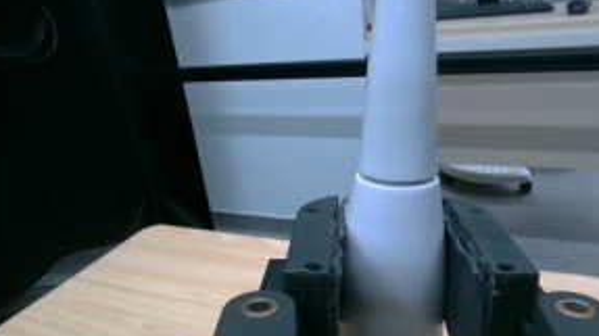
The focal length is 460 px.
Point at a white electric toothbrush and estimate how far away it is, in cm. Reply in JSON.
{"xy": [391, 305], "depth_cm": 9.1}
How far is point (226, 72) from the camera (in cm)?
122.3
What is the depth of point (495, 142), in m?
1.39
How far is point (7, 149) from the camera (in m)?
1.22
